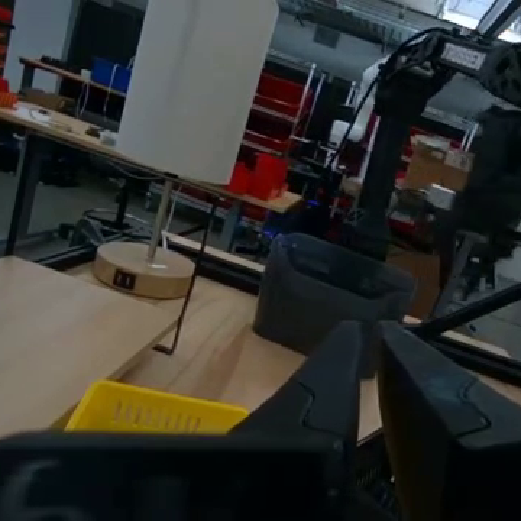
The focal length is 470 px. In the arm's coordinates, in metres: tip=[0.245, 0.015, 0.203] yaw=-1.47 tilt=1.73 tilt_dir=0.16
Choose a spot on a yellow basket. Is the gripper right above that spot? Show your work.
Yellow basket: pixel (120, 407)
Spot straight below the gripper: below the picture
Error right in the picture ≈ -0.109 m
Error up in the picture ≈ 0.194 m
Picture right, in the arm's axes = (cos(yaw), sin(yaw)) = (cos(-1.47), sin(-1.47)) = (0.101, -0.995)
Picture up, in the arm's axes = (-sin(yaw), cos(yaw)) = (0.995, 0.101)
Move = error right * picture right + error up * picture up = -0.109 * (0.101, -0.995) + 0.194 * (0.995, 0.101) = (0.182, 0.128) m
New position = tip + move = (0.245, 0.015) + (0.182, 0.128) = (0.427, 0.143) m
Length of the move = sqrt(0.182^2 + 0.128^2) = 0.223 m
Lined up (within 0.02 m)? 0.223 >= 0.02, so no
